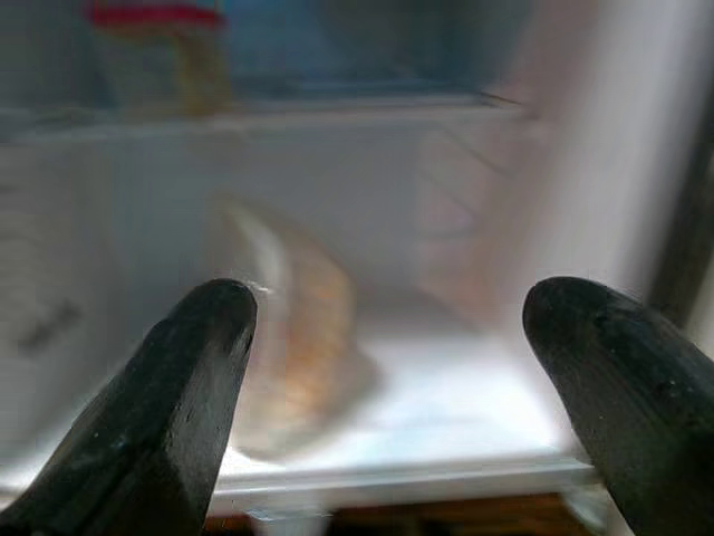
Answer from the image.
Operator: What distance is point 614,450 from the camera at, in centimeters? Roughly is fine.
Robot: 7 cm.
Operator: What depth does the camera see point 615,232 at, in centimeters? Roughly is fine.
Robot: 19 cm.
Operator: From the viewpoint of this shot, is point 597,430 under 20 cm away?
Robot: Yes.
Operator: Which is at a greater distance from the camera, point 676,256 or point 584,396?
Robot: Point 676,256.
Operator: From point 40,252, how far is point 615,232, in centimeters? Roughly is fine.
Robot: 38 cm.
